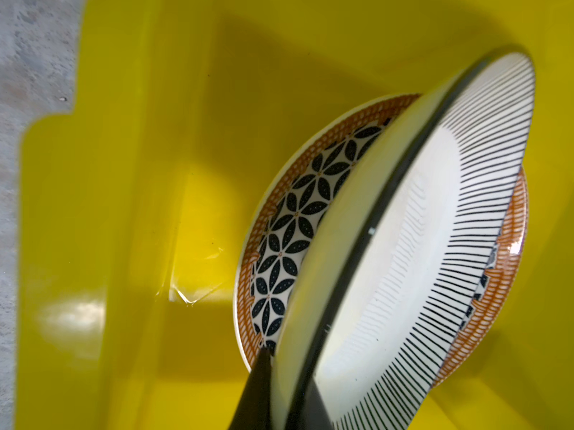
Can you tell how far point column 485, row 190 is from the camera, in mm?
154 mm
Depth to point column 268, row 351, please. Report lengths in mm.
89 mm
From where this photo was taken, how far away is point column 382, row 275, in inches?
5.8 in
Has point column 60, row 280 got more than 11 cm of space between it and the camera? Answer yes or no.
No
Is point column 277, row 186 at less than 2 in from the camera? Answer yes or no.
No
